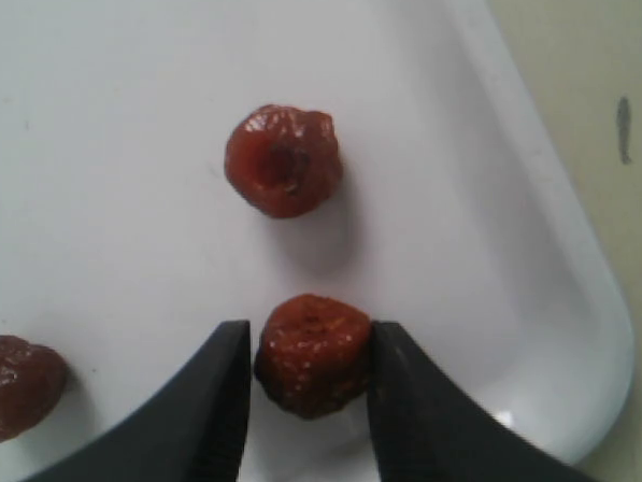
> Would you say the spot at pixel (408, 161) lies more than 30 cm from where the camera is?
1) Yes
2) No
2)
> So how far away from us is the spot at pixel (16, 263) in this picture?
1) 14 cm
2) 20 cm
1)
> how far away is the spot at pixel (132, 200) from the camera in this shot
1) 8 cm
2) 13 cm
2)
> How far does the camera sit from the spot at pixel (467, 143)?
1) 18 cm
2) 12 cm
2)
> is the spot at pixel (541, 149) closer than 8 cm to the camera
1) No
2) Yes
1)
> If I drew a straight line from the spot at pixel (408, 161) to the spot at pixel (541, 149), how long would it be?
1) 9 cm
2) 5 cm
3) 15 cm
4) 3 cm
4)
